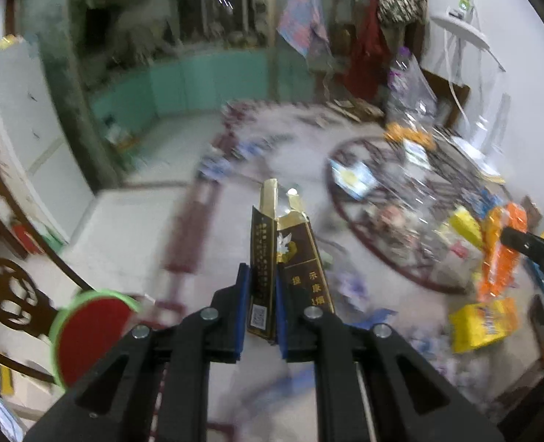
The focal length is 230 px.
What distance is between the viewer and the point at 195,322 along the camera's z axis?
71mm

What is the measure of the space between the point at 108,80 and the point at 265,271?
230.8 centimetres

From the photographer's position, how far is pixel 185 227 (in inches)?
12.28

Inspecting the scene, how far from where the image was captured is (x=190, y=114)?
2.416 metres

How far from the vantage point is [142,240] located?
1.191 metres

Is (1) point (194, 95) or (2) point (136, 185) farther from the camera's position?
(1) point (194, 95)

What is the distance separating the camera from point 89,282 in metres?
0.976

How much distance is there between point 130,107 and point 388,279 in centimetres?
249.7

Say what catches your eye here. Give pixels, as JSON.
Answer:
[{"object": "dark wooden chair", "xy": [7, 291]}]

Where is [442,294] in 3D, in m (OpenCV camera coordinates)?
(0.238, 0.104, 0.236)

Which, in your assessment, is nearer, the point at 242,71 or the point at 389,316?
the point at 389,316

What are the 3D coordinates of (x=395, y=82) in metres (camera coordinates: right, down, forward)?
(0.331, -0.358, 0.446)

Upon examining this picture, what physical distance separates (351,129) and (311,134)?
13.1 centimetres

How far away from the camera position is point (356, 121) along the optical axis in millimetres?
580

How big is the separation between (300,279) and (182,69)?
2737mm

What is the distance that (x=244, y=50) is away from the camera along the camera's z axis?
192.5 cm

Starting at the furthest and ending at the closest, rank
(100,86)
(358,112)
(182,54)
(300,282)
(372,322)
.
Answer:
(182,54), (100,86), (358,112), (372,322), (300,282)

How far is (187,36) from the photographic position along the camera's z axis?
6.727ft
